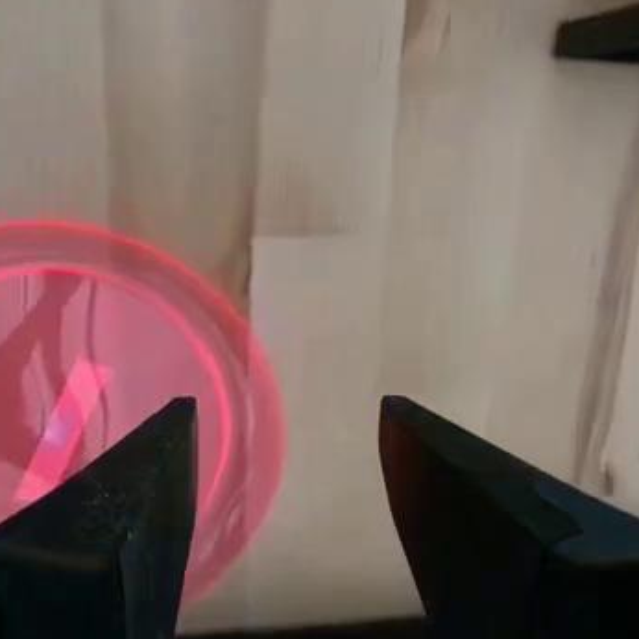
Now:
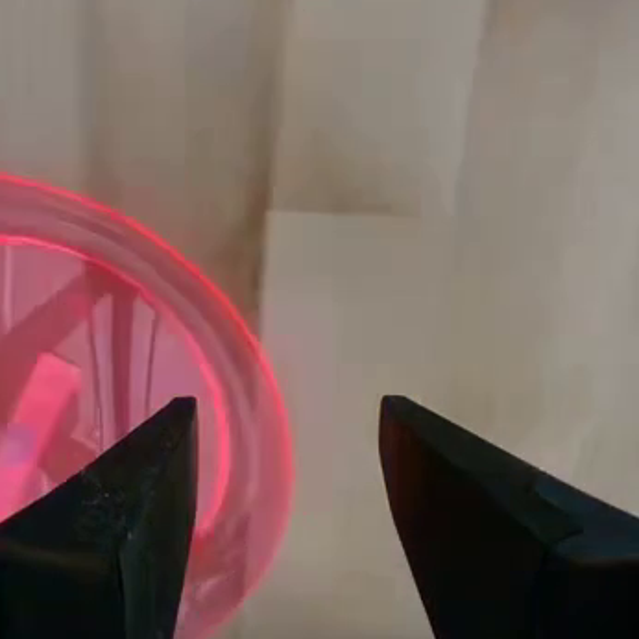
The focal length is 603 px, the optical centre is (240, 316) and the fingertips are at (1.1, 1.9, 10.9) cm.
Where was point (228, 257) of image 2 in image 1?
[224, 270]
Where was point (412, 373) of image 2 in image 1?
[367, 354]
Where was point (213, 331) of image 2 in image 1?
[218, 329]
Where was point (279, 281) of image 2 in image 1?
[265, 292]
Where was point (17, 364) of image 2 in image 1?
[57, 370]
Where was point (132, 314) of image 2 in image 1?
[151, 322]
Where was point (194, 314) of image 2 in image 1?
[202, 318]
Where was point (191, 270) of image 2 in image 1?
[199, 283]
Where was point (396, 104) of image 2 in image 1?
[341, 151]
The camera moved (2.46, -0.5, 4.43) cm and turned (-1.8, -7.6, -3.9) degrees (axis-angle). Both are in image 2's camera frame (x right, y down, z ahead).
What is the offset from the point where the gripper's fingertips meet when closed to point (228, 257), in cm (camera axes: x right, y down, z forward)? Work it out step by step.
In image 1: (224, 270)
Lens distortion: small
Without the rotation = (224, 270) rotated by (1.8, 7.6, 3.9) degrees = (308, 252)
Shift in x = 308 − 228 = 80 px
Pixels from centre = 308 − 240 = 68 px
Depth = (focal length × move right − pixels from centre × move ahead) / shift = (603 × 2.46 − 68 × 4.43) / 80 = (1483.38 − 301.24) / 80 = 1182.14 / 80 = 14.8 cm
Right of the camera = (x − centre x) × depth / focal length = (228 − 240) × 14.8 / 603 = -0.3 cm
Down from the camera = (y − centre y) × depth / focal length = (257 − 316) × 14.8 / 603 = -1.4 cm
From the fingertips = (right, down, depth) − fingertips = (-0.3, -1.4, 14.8) − (1.1, 1.9, 10.9) = (-1.4, -3.3, 3.9) cm
Is that point where the fingertips would close? no
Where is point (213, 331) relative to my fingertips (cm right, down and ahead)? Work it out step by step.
In image 1: (218, 329)
Lens distortion: small
Without the rotation = (218, 329) rotated by (1.8, 7.6, 3.9) degrees = (298, 311)
Shift in x = 298 − 213 = 85 px
Pixels from centre = 298 − 240 = 58 px
Depth = (focal length × move right − pixels from centre × move ahead) / shift = (603 × 2.46 − 58 × 4.43) / 85 = (1483.38 − 256.94) / 85 = 1226.44 / 85 = 14.4 cm
Right of the camera = (x − centre x) × depth / focal length = (213 − 240) × 14.4 / 603 = -0.6 cm
Down from the camera = (y − centre y) × depth / focal length = (331 − 316) × 14.4 / 603 = 0.4 cm
From the fingertips = (right, down, depth) − fingertips = (-0.6, 0.4, 14.4) − (1.1, 1.9, 10.9) = (-1.7, -1.5, 3.5) cm
Is that point where the fingertips would close? no
